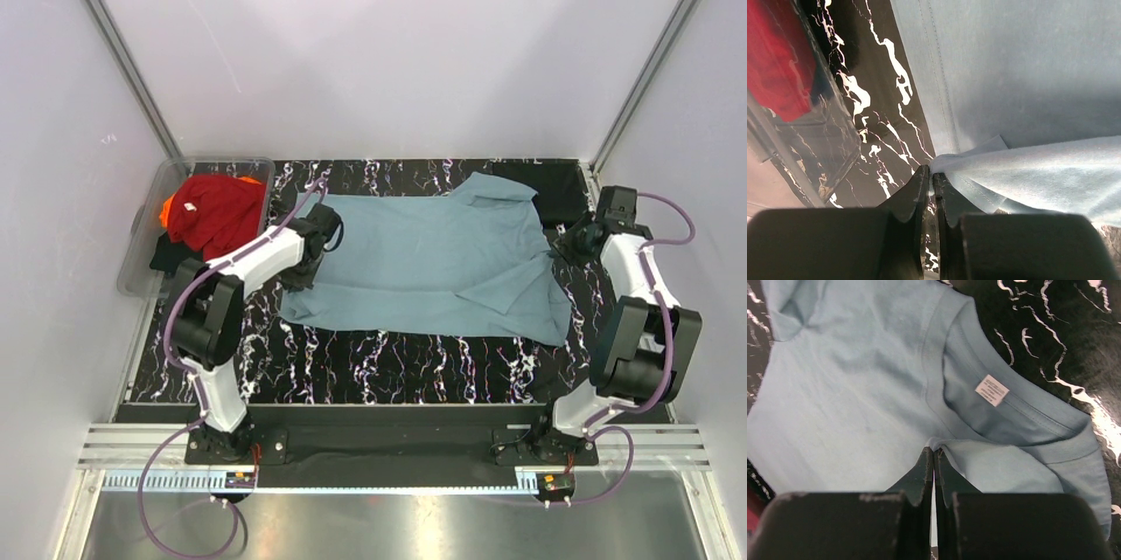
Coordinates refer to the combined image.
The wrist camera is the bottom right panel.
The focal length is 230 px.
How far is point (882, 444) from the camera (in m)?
0.331
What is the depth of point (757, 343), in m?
0.378
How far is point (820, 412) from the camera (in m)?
0.370
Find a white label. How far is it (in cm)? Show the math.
Location: (991, 390)
Edges: (981, 381), (1003, 399)
Size in the image = √((1003 - 981)² + (399 - 381)²) = 28 px
Actual size ≈ 2.6 cm
Depth = focal length × actual size / size in the image = 230 × 2.6 / 28 = 21.4 cm
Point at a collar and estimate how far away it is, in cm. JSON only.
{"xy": [933, 367], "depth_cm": 24.8}
